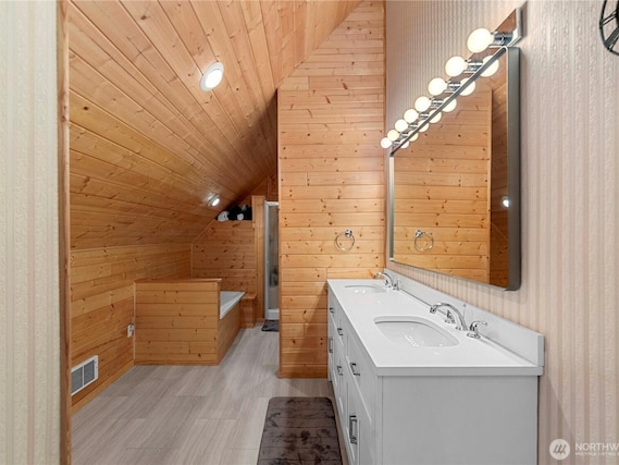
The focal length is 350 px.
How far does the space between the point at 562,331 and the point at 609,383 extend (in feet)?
0.58

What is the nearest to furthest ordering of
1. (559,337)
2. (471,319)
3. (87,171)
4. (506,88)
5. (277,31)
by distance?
(559,337) < (506,88) < (471,319) < (87,171) < (277,31)

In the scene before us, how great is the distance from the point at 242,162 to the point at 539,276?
10.5 ft

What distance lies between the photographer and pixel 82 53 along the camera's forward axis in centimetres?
129

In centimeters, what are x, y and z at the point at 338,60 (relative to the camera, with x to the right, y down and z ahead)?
(25, -150, 310)

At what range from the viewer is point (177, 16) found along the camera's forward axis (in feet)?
4.89

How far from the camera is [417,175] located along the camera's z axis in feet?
7.43

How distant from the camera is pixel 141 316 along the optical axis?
3.37 m

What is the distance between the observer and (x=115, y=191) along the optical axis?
2.32 m

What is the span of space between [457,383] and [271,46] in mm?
2282

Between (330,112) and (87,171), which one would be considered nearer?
(87,171)

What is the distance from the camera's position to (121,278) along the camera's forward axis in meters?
3.14

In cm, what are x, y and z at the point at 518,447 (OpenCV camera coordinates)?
(63, 64, 108)

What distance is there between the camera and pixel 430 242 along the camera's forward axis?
2.01 m

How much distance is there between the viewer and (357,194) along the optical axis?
309 centimetres

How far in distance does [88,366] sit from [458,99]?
304 cm

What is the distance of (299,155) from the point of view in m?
3.08

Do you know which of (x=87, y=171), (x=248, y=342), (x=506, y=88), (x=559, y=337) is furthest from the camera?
(x=248, y=342)

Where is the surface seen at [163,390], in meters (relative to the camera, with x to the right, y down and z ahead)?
(-1.17, 1.26, 2.81)

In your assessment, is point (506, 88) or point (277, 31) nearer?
point (506, 88)

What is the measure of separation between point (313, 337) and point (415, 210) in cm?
147

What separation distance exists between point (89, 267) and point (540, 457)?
2.91 meters

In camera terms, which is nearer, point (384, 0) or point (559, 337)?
point (559, 337)
